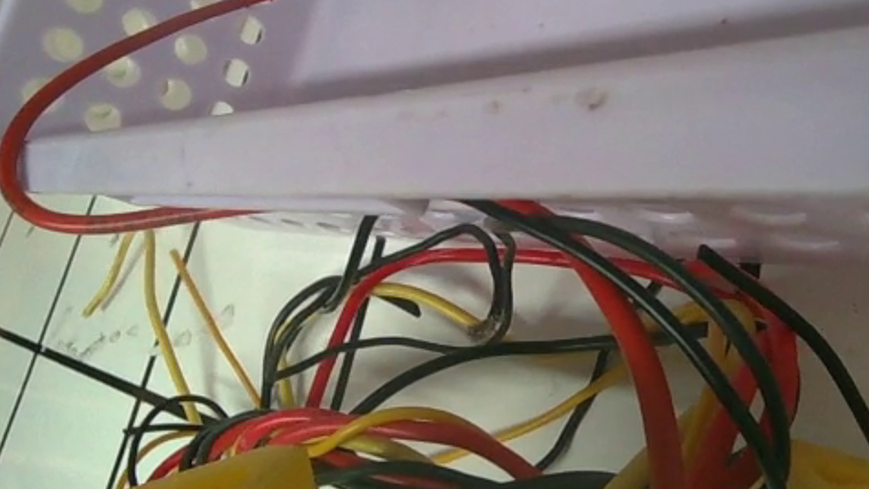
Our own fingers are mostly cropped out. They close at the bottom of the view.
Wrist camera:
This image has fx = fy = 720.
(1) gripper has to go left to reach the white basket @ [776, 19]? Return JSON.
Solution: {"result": false}
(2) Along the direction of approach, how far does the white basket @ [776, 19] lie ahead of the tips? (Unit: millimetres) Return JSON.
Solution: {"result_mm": 74}
